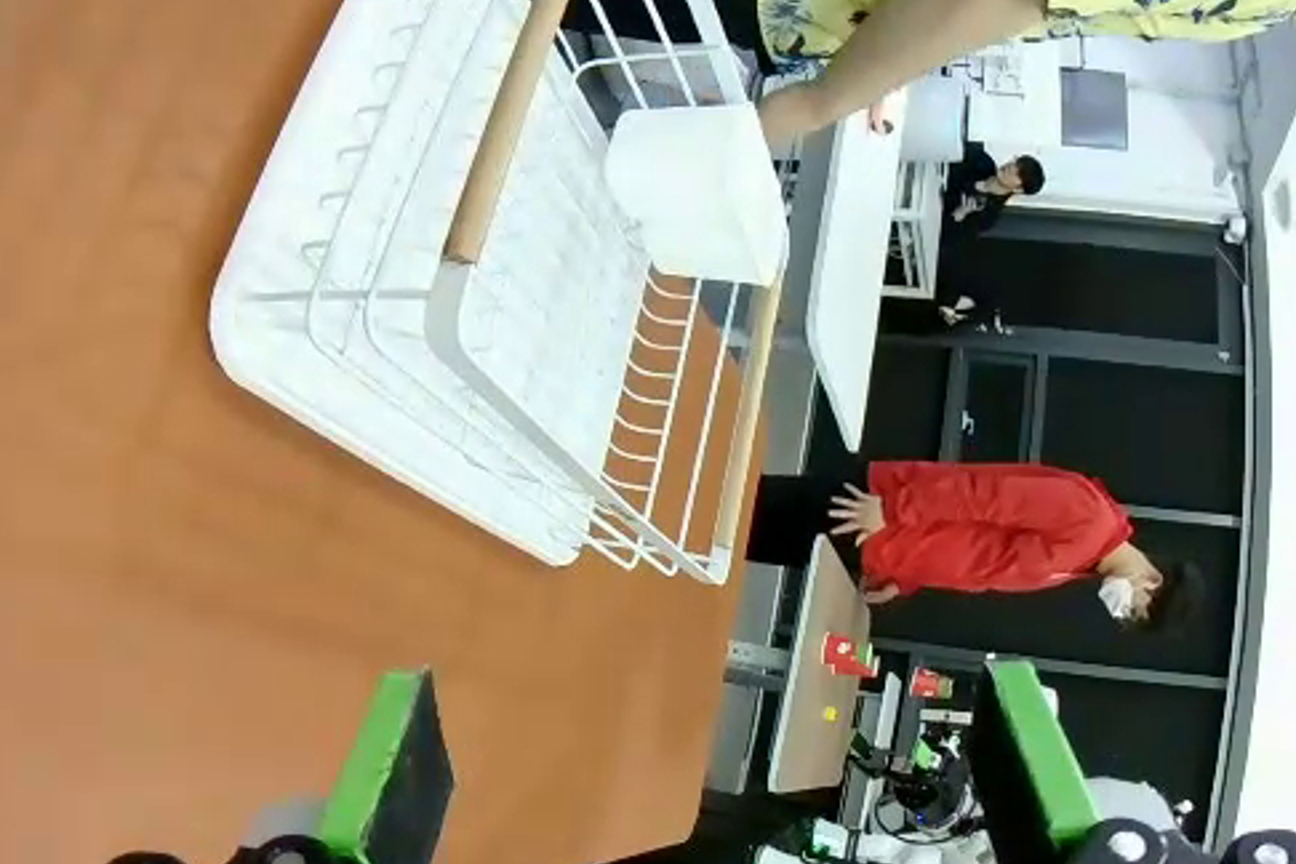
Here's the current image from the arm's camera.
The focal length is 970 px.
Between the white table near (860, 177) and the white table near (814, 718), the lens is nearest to the white table near (860, 177).
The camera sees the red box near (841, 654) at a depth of 93.0 inches.
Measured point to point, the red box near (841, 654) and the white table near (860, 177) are 48.6 inches apart.
